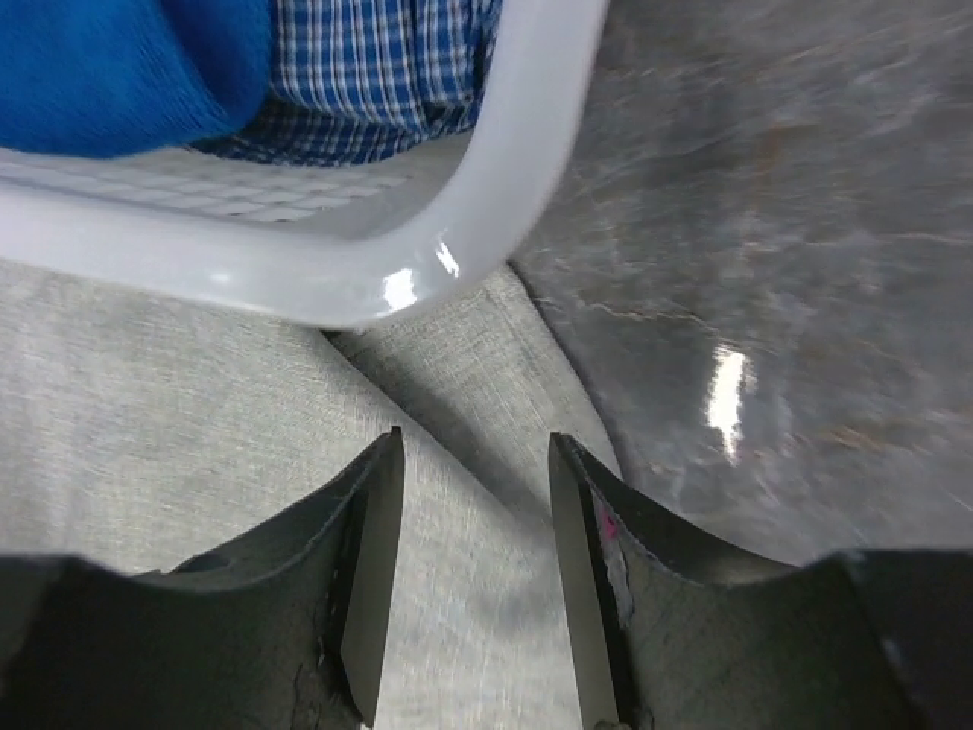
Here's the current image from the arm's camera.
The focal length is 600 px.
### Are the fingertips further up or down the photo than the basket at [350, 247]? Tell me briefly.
In the photo, the fingertips appear further down.

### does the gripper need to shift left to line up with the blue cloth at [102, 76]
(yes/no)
Yes.

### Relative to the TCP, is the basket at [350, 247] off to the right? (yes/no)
No.

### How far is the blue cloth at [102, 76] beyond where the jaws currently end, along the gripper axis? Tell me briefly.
Roughly 6.3 cm ahead of the tips.

